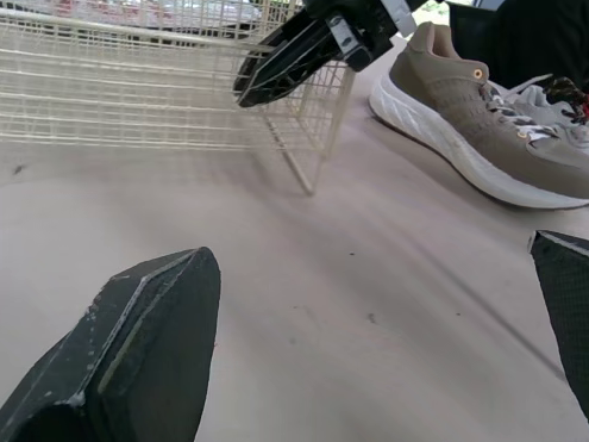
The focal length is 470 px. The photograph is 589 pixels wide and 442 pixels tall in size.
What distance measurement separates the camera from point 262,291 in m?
0.253

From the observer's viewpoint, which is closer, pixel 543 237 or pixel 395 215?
pixel 543 237

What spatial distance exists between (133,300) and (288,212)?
0.815 ft

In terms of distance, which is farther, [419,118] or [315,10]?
[419,118]

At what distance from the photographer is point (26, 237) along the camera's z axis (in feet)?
0.812

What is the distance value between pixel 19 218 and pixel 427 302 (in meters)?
0.227

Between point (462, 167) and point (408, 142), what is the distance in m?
0.065

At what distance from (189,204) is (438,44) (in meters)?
0.313

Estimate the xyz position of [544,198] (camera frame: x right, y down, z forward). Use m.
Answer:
(0.211, -0.019, 0.384)

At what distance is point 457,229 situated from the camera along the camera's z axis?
1.144ft

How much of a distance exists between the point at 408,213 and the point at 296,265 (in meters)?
0.117

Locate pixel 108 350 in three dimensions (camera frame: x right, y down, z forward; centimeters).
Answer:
(-2.4, 1.7, 6.3)

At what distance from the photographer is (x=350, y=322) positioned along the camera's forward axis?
9.73 inches

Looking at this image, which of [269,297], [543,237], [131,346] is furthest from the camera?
[269,297]

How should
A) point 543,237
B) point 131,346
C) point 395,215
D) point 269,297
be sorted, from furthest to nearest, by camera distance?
point 395,215 > point 269,297 > point 543,237 > point 131,346

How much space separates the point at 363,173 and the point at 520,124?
15.3 centimetres

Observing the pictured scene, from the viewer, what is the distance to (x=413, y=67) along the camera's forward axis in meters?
0.458

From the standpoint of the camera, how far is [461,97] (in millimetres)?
428

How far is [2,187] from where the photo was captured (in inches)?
10.81

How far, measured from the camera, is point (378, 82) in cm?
50.3

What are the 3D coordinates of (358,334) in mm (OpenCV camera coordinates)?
(33, 57, 241)

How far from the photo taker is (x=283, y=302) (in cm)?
25.0

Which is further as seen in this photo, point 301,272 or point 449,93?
point 449,93
